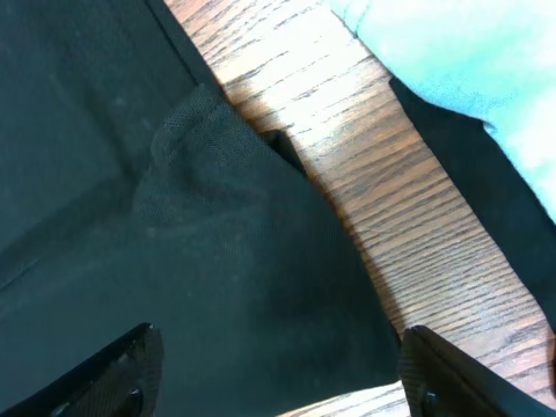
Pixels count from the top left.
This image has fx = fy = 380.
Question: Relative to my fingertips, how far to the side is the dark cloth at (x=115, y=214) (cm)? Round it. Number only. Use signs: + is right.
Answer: -8

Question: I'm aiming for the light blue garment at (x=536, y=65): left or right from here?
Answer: right

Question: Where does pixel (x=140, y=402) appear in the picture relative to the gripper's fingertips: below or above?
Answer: below

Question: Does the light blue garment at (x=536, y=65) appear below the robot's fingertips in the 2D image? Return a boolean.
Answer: false

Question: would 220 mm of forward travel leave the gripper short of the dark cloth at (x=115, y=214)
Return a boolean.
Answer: false

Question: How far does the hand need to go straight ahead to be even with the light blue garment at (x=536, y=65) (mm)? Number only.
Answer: 61

